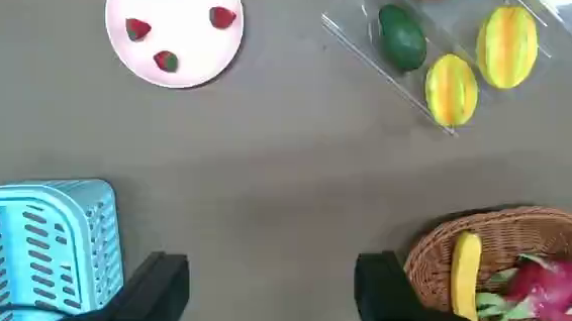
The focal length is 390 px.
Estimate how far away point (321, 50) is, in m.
0.61
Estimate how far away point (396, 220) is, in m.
0.66
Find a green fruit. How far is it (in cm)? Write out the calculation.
Location: (403, 46)
Endpoints: (400, 8), (405, 71)
Span in the image = sqrt((405 - 400)^2 + (71 - 8)^2) = 63 px
Actual span ≈ 8.6 cm
Depth = focal length * actual span / span in the image = 390 * 8.6 / 63 = 53.2 cm
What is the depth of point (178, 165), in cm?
62.3
